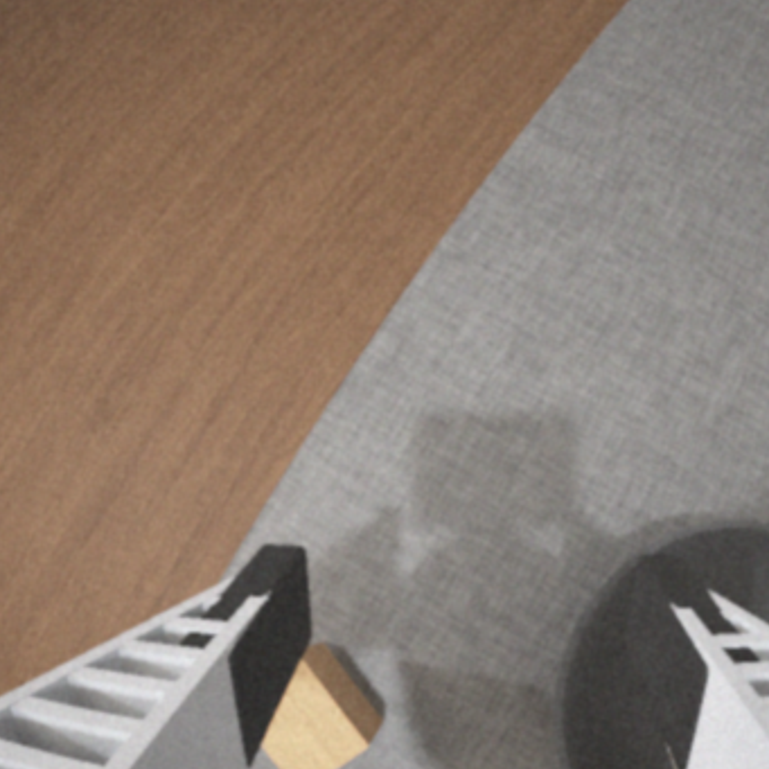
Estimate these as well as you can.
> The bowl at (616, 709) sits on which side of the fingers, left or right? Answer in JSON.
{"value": "right"}
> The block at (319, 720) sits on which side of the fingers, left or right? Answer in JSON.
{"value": "left"}
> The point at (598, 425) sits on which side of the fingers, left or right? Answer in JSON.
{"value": "right"}
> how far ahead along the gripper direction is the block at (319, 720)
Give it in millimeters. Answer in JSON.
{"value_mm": 65}
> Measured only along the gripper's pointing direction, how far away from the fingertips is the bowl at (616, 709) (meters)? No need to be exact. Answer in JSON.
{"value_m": 0.10}
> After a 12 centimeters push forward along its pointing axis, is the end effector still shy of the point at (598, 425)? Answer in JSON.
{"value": true}
